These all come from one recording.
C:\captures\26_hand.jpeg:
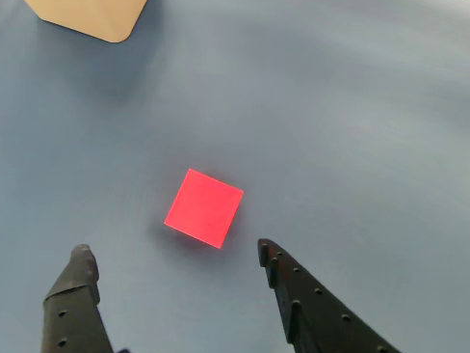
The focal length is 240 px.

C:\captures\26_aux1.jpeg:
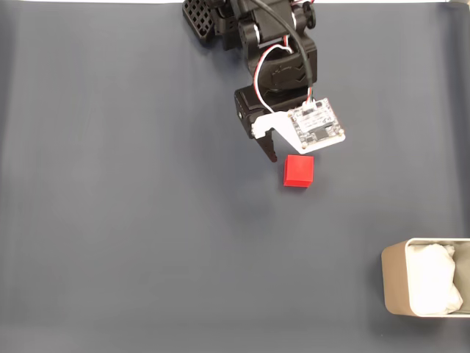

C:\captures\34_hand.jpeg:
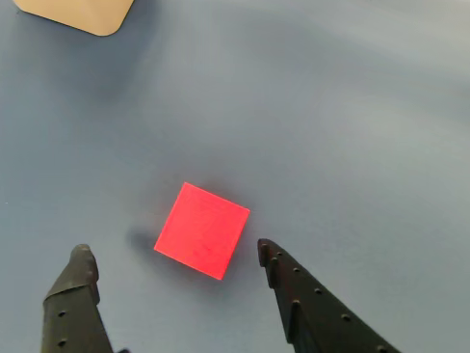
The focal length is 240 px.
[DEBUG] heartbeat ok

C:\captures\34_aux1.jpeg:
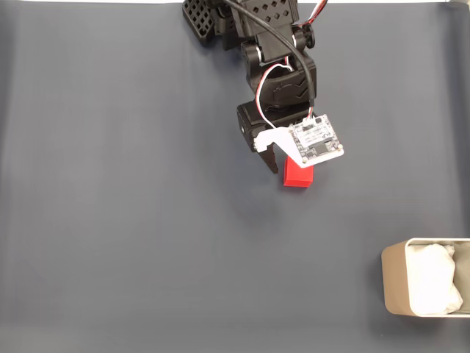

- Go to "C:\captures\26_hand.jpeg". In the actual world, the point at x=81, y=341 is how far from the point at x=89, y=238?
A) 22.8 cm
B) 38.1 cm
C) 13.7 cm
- C)
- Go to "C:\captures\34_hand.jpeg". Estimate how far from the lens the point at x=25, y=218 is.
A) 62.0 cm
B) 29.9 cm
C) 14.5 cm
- C)
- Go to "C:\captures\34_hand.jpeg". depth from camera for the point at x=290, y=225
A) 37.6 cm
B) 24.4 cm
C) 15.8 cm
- C)
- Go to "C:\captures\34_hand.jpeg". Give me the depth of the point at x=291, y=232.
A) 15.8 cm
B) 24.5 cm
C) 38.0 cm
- A)
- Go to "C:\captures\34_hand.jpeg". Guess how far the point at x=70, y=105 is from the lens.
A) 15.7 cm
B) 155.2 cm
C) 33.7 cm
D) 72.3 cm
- A)
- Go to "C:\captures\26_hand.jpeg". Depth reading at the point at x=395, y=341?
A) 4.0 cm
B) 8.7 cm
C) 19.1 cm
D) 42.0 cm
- C)
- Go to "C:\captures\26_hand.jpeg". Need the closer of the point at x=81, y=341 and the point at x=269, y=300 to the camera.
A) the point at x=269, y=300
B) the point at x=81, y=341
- B)
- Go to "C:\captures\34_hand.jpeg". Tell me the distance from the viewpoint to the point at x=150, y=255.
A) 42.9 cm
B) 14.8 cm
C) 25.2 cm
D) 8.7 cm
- B)
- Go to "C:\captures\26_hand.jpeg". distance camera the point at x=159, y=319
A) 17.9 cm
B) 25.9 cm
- A)
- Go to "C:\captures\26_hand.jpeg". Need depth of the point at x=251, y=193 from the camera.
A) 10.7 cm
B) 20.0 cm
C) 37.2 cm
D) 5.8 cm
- B)
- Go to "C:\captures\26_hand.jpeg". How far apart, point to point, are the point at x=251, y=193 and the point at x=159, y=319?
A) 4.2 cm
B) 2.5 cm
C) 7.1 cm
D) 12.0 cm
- D)
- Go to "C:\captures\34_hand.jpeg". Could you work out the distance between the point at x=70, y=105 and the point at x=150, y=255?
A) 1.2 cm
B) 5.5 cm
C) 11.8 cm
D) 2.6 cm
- C)
